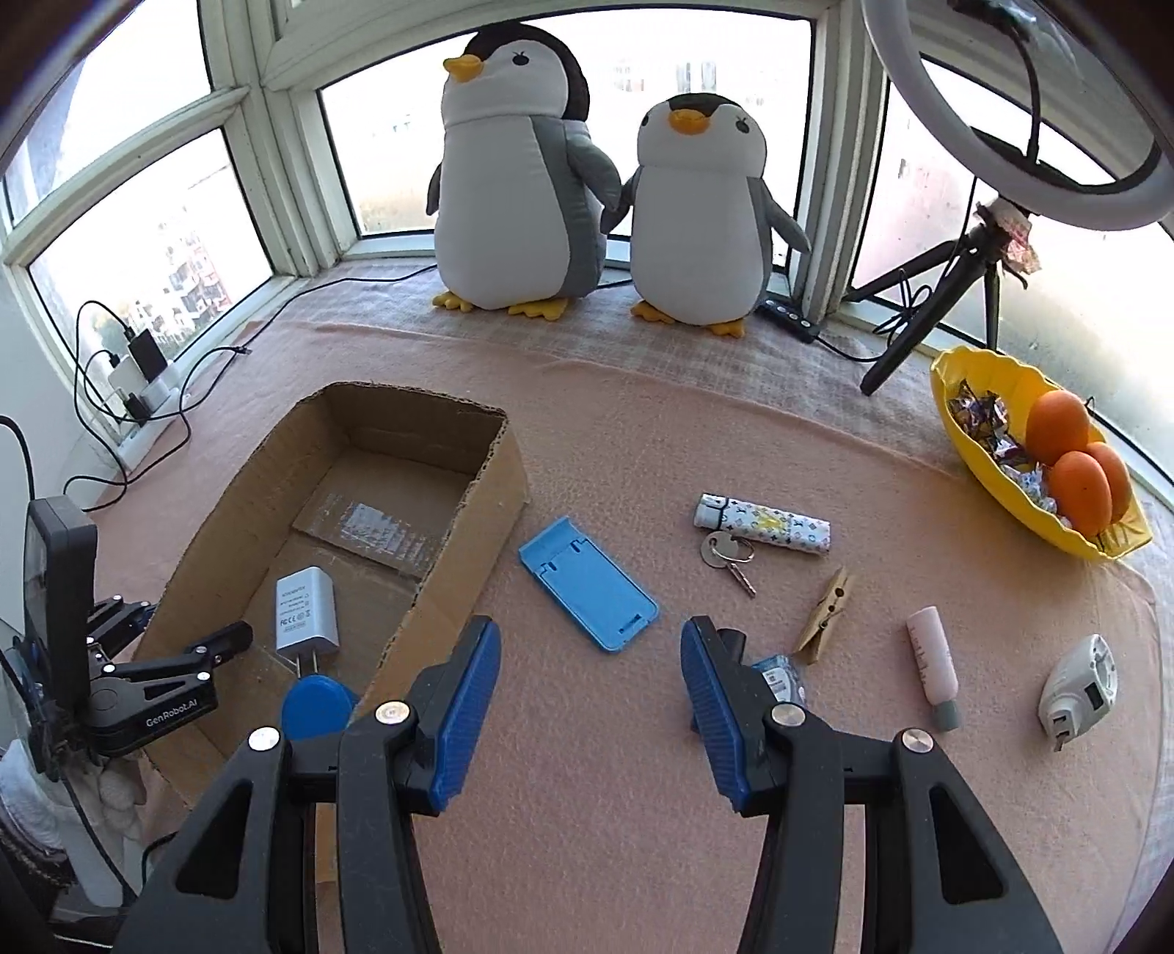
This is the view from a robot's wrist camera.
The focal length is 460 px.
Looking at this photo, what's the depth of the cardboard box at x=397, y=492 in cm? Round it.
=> 28
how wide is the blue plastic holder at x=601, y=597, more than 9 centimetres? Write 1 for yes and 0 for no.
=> 0
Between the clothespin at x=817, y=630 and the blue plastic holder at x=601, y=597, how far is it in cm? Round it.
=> 11
